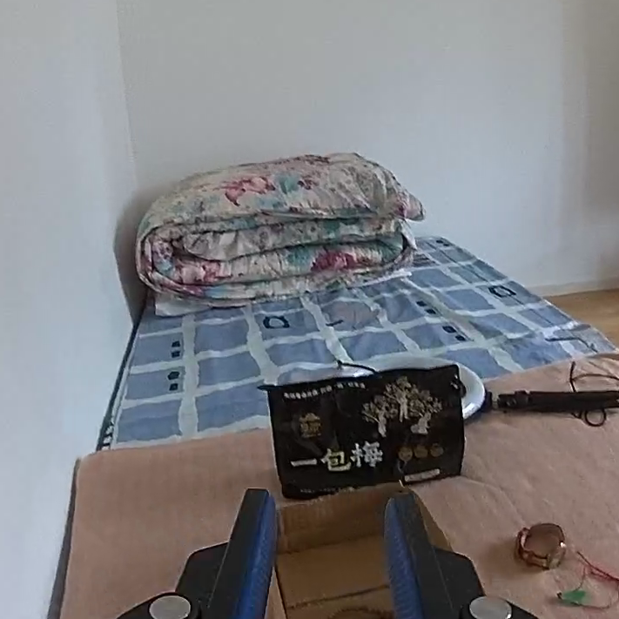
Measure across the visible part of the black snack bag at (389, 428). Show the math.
Real span ≈ 23.5 cm
Edges: (274, 443), (463, 419)
Apparent span = √((463 - 274)² + (443 - 419)²) = 191 px
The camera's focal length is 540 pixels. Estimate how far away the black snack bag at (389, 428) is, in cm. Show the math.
Distance from the camera = focal length × real span / apparent span = 540 × 23.5 / 191 = 66.4 cm
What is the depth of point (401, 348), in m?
1.079
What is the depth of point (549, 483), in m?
0.647
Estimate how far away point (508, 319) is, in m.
1.171
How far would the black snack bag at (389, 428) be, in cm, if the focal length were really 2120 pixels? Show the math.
Distance from the camera = focal length × real span / apparent span = 2120 × 23.5 / 191 = 260.8 cm
